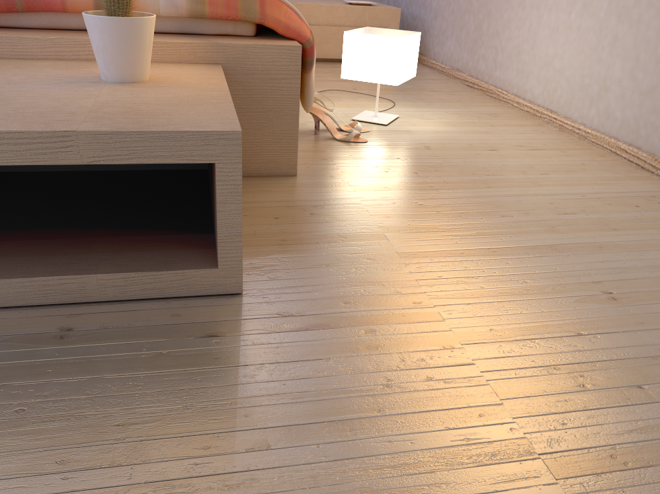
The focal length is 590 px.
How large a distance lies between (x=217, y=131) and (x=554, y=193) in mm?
1108

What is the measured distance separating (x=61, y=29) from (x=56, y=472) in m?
1.23

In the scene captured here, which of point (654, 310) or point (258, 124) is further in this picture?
point (258, 124)

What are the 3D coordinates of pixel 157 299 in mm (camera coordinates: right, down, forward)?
(-307, 93, 1042)

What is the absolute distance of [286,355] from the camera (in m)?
0.92

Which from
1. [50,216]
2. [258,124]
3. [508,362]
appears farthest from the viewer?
[258,124]

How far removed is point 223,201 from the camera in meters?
0.99

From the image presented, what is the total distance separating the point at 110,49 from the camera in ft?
3.87

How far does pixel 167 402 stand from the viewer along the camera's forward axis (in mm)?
806

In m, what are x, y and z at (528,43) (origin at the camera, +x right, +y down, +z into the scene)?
(0.88, -0.90, 2.61)

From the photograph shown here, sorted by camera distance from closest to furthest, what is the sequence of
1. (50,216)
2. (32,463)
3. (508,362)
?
(32,463) < (508,362) < (50,216)

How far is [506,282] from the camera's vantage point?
1.18 metres

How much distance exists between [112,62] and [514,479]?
3.46ft

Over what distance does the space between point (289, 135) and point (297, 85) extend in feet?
0.45

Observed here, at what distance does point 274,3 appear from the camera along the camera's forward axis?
1.59 metres

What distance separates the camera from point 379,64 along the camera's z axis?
2.14 metres

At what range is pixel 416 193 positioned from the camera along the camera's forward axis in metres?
1.61

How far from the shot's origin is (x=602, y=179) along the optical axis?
5.97ft

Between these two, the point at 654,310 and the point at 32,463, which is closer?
the point at 32,463

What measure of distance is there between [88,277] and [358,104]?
1819 millimetres

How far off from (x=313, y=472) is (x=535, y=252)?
2.66ft

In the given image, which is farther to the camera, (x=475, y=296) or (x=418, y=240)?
(x=418, y=240)

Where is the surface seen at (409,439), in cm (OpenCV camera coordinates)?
(10, 25, 77)
